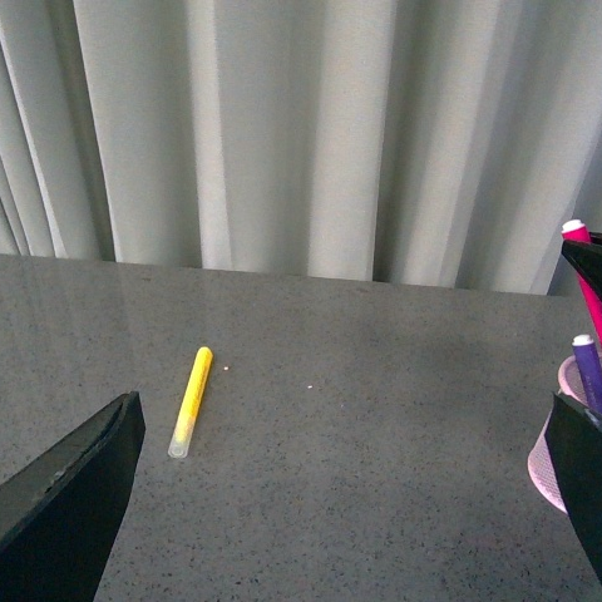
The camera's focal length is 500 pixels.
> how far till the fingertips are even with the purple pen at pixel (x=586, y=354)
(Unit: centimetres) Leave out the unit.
20.9
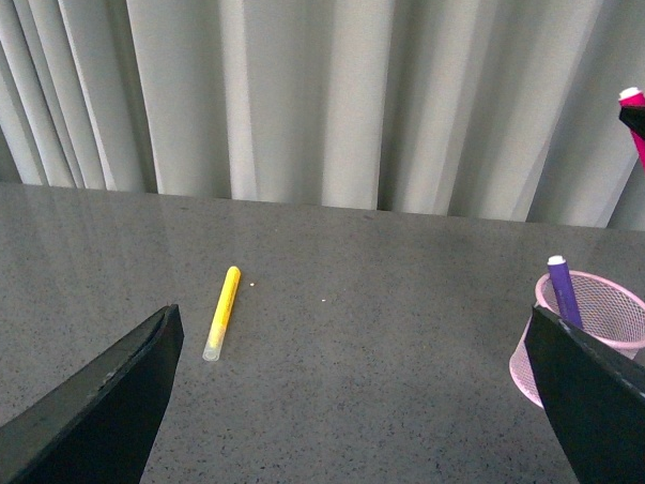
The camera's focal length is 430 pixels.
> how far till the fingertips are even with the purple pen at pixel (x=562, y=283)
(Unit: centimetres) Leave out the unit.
20.9
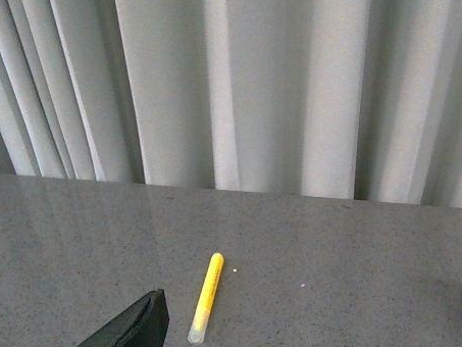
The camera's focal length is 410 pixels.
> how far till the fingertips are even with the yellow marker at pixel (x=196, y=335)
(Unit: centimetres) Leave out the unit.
22.3
